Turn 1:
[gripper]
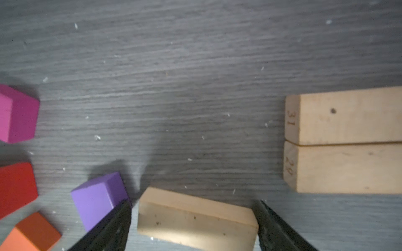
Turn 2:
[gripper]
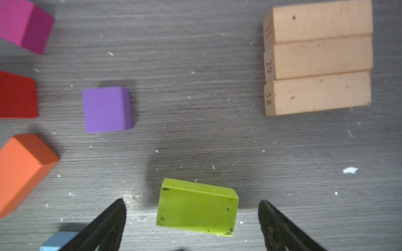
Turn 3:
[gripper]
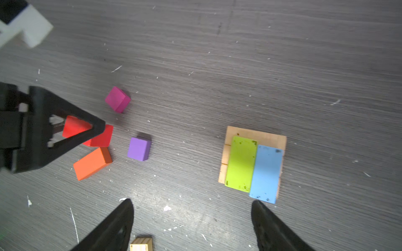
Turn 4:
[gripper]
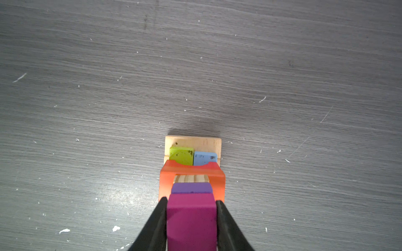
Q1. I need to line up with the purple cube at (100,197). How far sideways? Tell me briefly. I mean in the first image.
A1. Around 6 cm left.

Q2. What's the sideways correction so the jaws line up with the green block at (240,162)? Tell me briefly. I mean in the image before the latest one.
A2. Looks like 6 cm right.

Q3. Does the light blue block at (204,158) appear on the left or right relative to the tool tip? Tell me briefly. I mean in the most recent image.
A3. Right for the light blue block at (204,158).

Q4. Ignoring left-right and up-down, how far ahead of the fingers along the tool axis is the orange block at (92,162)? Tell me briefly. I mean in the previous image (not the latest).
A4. I'd say 12 cm.

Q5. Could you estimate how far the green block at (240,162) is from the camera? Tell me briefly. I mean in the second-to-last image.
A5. It's about 17 cm away.

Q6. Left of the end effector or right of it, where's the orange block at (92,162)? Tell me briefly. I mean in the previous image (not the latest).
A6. I'd say left.

